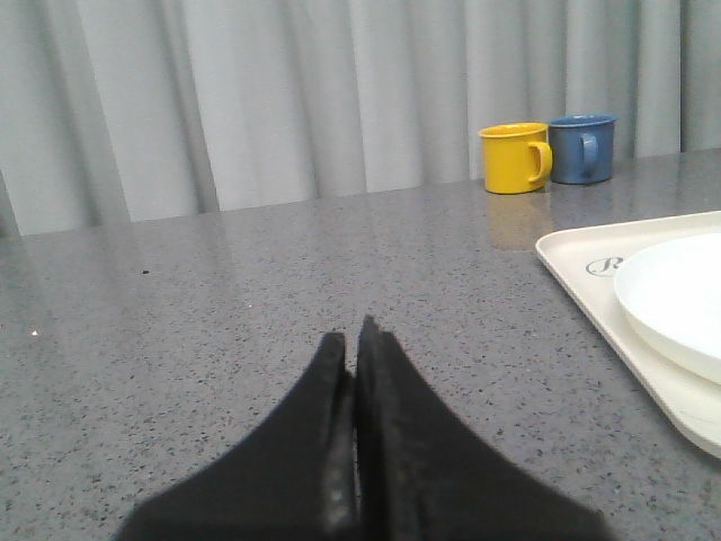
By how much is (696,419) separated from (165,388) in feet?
0.896

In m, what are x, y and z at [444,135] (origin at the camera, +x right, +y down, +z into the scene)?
(0.107, -0.141, 0.712)

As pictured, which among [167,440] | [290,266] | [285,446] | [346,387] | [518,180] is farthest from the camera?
[518,180]

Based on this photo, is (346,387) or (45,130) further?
(45,130)

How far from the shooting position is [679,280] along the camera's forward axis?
1.174 feet

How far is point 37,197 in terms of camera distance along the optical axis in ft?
2.359

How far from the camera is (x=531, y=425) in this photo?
25.1cm

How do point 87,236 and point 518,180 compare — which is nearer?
point 518,180

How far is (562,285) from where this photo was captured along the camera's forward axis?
38.3 centimetres

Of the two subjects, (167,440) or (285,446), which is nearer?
(285,446)

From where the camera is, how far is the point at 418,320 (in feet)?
1.190

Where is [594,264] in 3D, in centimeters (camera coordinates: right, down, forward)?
(17.1, 1.4, 40.9)

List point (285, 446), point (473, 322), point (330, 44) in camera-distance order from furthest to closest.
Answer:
1. point (330, 44)
2. point (473, 322)
3. point (285, 446)

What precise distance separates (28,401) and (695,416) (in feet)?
1.170

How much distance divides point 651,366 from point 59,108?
2.313ft

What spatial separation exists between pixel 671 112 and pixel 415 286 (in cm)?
48.2

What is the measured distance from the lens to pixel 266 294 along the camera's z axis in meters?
0.443

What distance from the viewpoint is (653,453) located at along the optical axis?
225 millimetres

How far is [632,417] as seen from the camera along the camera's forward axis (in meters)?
0.247

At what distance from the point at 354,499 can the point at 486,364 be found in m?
0.236

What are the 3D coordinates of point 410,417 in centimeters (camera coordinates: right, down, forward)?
(0.7, 2.5, 8.1)

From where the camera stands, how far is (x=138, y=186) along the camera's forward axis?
28.32 inches

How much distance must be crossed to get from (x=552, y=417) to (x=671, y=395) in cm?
5.6
